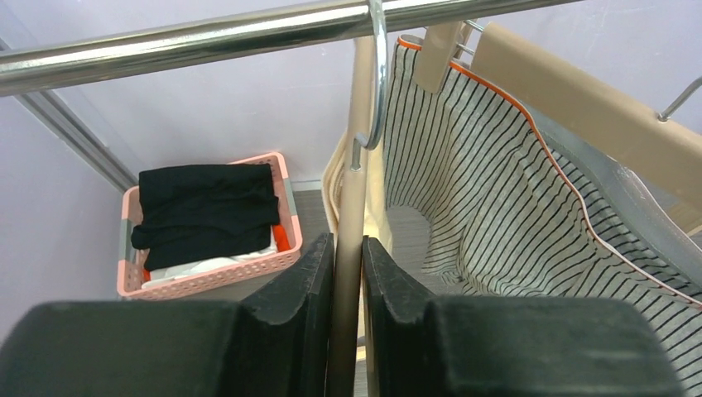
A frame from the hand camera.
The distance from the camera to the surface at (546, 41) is 50 centimeters.
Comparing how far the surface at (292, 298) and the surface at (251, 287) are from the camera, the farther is the surface at (251, 287).
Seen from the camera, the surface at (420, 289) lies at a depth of 9 centimeters.
